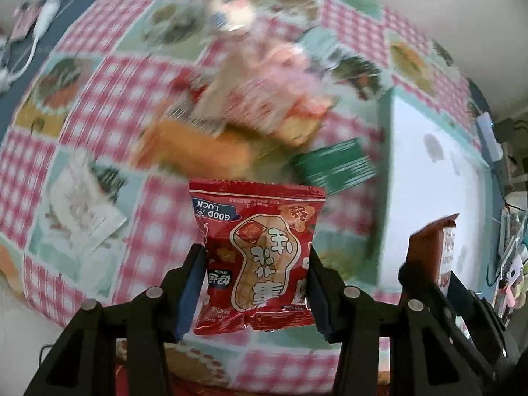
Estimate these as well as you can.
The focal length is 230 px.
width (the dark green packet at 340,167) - 4.1 cm
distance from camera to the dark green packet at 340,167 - 18.7 cm
